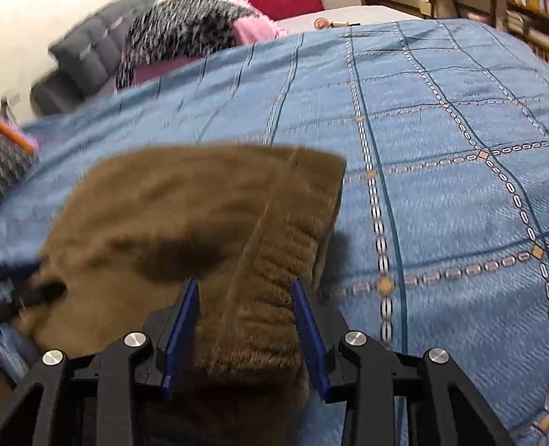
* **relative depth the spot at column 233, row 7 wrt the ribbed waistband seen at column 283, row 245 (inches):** 35.3
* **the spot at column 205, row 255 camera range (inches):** 5.7
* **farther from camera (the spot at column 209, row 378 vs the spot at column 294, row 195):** spot at column 294, row 195
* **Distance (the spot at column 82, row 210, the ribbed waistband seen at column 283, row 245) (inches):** 7.3
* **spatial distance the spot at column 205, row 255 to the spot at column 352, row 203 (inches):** 5.7
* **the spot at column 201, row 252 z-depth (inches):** 5.8
